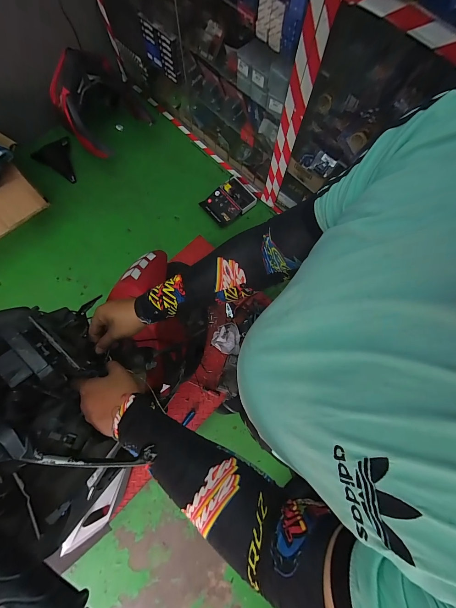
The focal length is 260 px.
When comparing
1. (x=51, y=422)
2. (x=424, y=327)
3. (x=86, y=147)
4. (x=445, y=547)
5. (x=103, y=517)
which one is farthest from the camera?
(x=86, y=147)

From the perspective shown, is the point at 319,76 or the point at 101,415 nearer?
the point at 101,415

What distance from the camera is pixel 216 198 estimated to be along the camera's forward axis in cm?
157.4

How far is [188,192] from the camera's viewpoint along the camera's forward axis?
155.9 centimetres

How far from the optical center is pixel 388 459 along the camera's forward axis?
159 millimetres

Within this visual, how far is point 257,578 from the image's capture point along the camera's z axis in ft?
0.826

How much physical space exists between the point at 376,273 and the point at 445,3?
867 mm

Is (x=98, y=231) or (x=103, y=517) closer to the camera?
(x=103, y=517)

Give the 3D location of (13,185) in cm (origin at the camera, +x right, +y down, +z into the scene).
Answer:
(-108.4, -59.7, 130.1)

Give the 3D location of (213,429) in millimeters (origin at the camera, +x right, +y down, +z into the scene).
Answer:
(-75, 649, 1328)

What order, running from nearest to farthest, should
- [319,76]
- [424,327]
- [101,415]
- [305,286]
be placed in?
1. [424,327]
2. [305,286]
3. [101,415]
4. [319,76]

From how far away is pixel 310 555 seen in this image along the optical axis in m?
0.221

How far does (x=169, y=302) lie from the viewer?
43.9cm

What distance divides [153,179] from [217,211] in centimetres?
40.7

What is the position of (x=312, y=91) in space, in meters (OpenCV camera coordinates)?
(0.305, -0.770, 0.932)

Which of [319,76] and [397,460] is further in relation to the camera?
[319,76]

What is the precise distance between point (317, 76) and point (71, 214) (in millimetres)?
1431

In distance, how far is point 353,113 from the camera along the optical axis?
3.176ft

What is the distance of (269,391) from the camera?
301 mm

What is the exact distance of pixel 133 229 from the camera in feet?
5.084

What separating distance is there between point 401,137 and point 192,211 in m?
1.473

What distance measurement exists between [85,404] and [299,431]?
318mm

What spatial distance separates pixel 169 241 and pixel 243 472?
146.5cm
